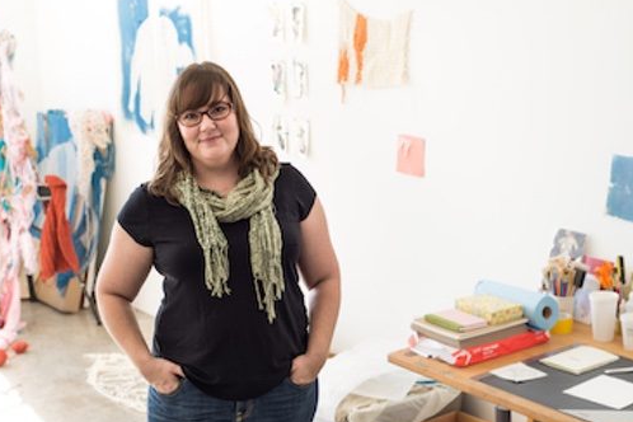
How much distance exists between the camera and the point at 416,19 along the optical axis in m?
3.06

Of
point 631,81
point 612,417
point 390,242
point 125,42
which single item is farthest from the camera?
point 125,42

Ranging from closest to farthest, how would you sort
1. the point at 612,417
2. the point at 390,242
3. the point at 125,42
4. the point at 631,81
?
the point at 612,417 → the point at 631,81 → the point at 390,242 → the point at 125,42

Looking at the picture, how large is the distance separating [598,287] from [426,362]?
22.9 inches

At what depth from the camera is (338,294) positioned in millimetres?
2133

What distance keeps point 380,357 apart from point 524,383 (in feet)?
3.56

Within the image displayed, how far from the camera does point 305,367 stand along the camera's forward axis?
2011 millimetres

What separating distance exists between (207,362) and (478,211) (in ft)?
4.36

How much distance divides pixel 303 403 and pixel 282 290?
0.27 metres

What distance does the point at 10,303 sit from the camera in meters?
4.58

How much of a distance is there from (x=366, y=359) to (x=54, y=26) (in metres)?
3.15

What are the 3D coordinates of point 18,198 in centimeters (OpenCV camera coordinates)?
(-144, -6, 445)

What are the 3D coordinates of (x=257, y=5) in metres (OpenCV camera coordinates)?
(-0.24, -0.84, 3.77)

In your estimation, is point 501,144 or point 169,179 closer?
point 169,179

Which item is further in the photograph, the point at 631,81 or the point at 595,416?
the point at 631,81

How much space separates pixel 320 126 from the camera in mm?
3562

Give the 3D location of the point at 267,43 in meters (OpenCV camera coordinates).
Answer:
(-0.20, -0.68, 3.75)

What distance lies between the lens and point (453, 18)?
2.93m

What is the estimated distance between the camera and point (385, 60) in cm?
319

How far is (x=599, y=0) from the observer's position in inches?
99.4

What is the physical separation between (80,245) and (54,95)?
1.05 metres

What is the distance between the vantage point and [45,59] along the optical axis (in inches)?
216
